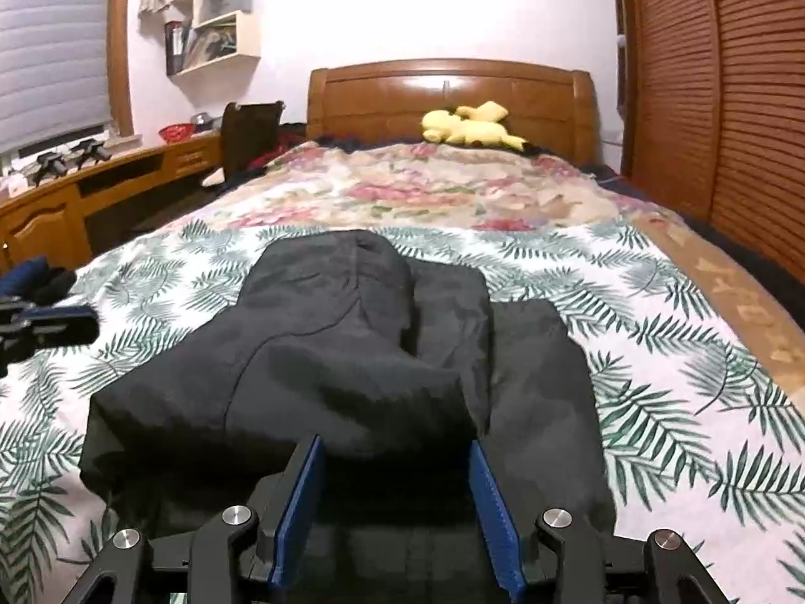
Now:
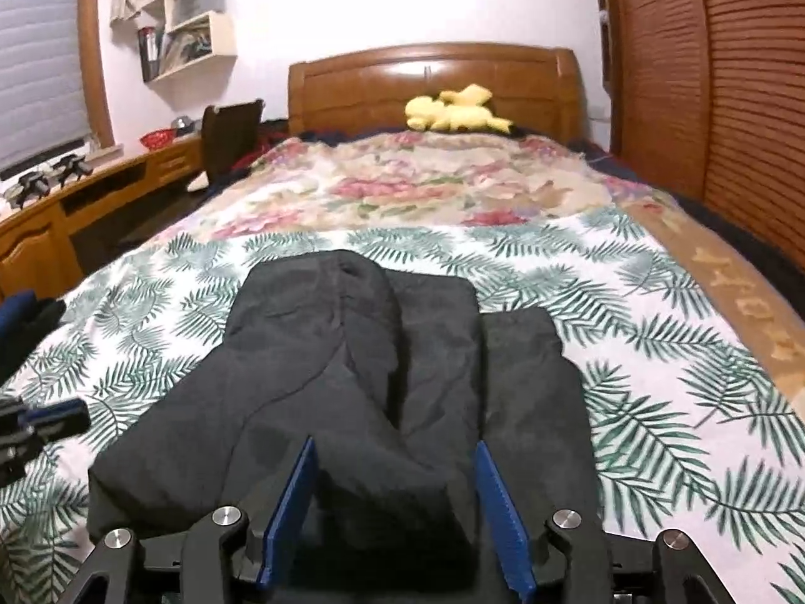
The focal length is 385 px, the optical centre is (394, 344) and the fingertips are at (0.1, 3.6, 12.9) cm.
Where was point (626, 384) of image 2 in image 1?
[628, 373]
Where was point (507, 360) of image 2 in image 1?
[514, 337]
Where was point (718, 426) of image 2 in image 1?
[718, 414]
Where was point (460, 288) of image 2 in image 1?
[471, 274]
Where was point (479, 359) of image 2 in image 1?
[488, 333]
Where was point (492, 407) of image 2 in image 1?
[500, 373]
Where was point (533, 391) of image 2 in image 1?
[540, 364]
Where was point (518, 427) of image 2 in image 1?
[525, 395]
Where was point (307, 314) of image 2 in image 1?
[322, 279]
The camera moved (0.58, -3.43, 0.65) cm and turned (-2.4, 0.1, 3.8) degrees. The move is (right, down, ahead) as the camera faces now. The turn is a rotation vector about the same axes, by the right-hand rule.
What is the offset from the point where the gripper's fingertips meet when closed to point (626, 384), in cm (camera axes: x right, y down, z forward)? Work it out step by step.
Match in image 1: (628, 373)
Lens distortion: too large to triangulate
Estimated depth ~ 28.0 cm
Right of the camera ~ 19.5 cm
Down from the camera ~ 3.4 cm
Offset = (right, down, depth) - fingertips = (19.5, 3.4, 28.0) - (0.1, 3.6, 12.9) = (19.4, -0.2, 15.1) cm
If I closed now, would that point be between the fingertips? no
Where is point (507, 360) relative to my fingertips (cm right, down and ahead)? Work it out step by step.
Match in image 1: (514, 337)
Lens distortion: small
With the camera's turn undone = (514, 337) rotated by (2.4, -0.1, -3.8) degrees = (512, 313)
Parallax in y = 313 - 360 = -47 px
Pixels from centre = 313 - 344 = -31 px
Depth = (focal length * move down - pixels from centre * move ahead) / parallax = (385 * (-3.43) - (-31) * 0.65) / (-47) = (-1320.55 - (-20.15)) / (-47) = -1300.4 / (-47) = 27.7 cm
Right of the camera ~ 8.4 cm
Down from the camera ~ 1.2 cm
Offset = (right, down, depth) - fingertips = (8.4, 1.2, 27.7) - (0.1, 3.6, 12.9) = (8.3, -2.4, 14.8) cm
If I closed now, would that point be between the fingertips? no
